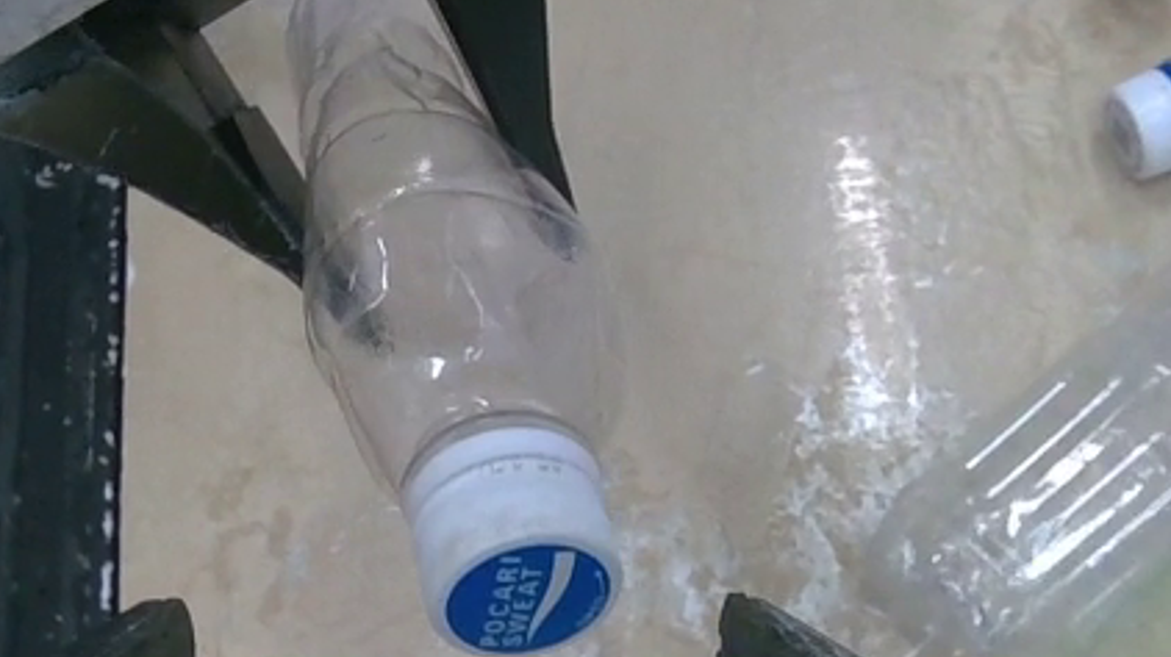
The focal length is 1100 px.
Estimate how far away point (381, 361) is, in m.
0.178
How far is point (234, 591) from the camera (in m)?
0.393
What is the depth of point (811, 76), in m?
0.370
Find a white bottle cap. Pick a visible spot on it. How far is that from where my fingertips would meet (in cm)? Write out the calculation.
Where the fingertips would meet: at (450, 625), depth: about 14.9 cm
White bottle cap: at (514, 544), depth: about 15.3 cm
Forward = object depth - fingertip depth = 15.3 - 14.9 = 0.4 cm
Right of the fingertips: about 0.9 cm
Down from the fingertips: about -1.1 cm
Straight-line distance = sqrt(forward^2 + right^2 + down^2) = sqrt(0.4^2 + 0.9^2 + (-1.1)^2) = 1.5 cm
